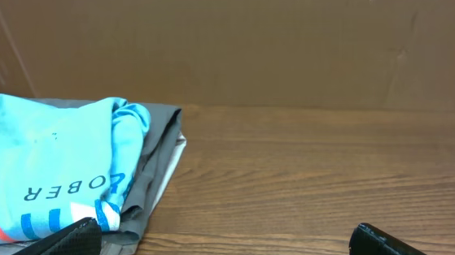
Compared with the fingertips, the grey garment at (x=166, y=114) sits off to the side by 8.9cm to the left.
Compared with the fingertips, the fabric at (x=52, y=155) sits off to the side by 17.1cm to the left.
Moving straight along its axis, the tool tip reaches the level of the fabric at (x=52, y=155) after 15.2cm.
The grey garment at (x=166, y=114) appears at a camera distance of 38.4cm.
